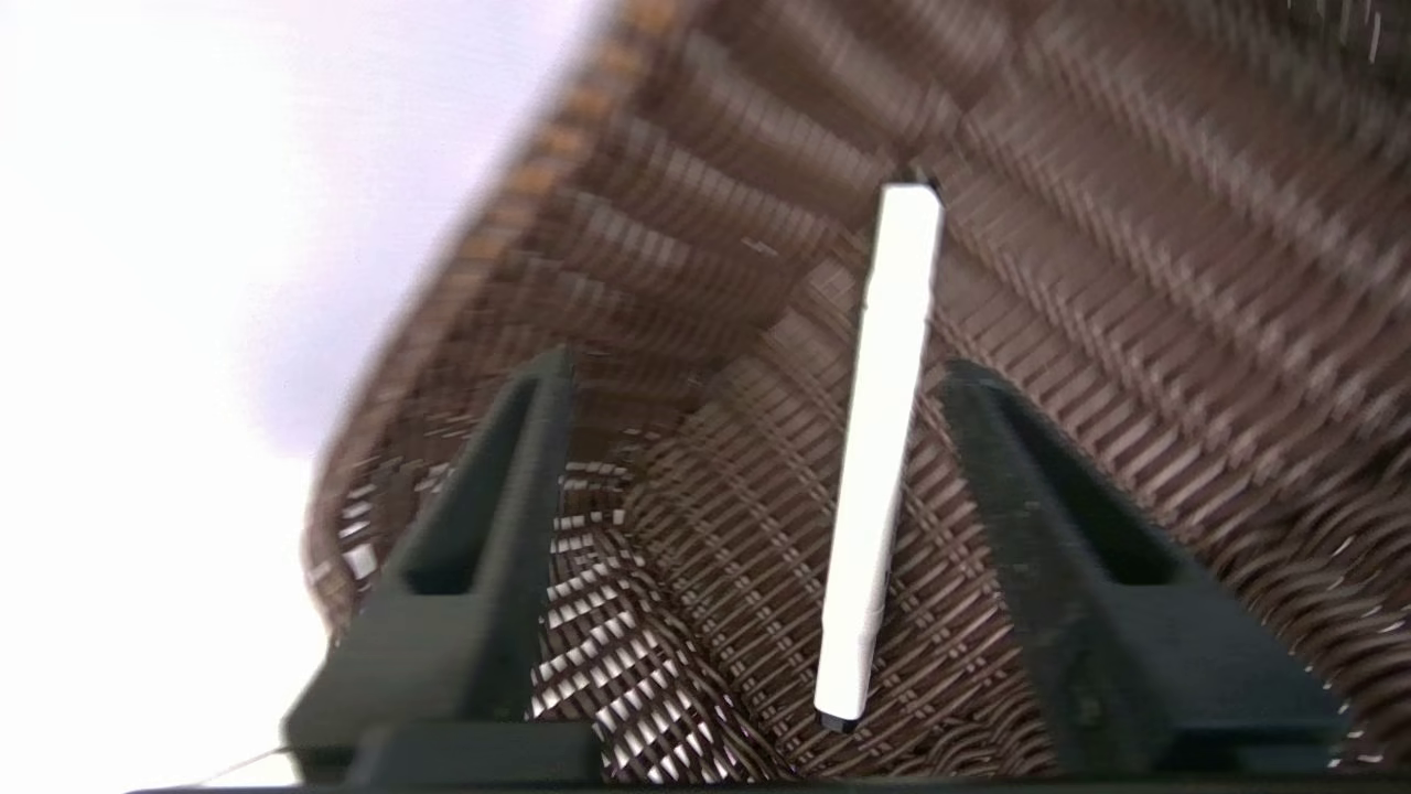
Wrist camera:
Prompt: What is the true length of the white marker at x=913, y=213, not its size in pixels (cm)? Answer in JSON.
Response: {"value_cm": 16.3}

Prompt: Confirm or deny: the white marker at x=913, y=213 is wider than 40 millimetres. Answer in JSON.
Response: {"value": false}

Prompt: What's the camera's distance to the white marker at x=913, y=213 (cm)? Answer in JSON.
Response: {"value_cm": 20.1}

